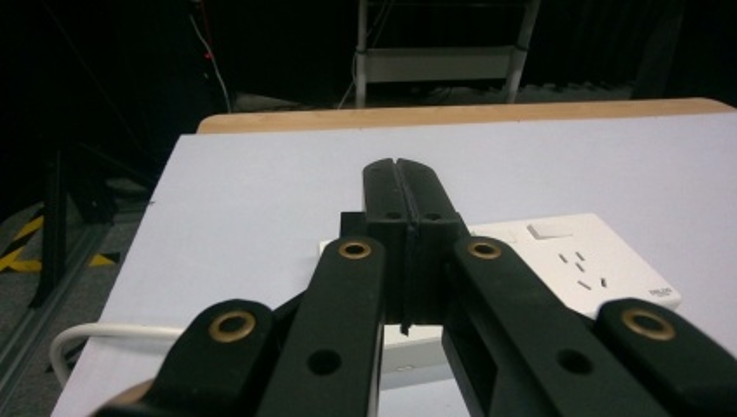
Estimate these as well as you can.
depth reading for the surface at (x=73, y=101) - 1.10 m.
the surface at (x=405, y=346) depth (from camera) - 0.20 m.
camera-to-surface at (x=452, y=225) distance - 0.08 m.
the surface at (x=484, y=87) depth from viewpoint - 2.30 m.
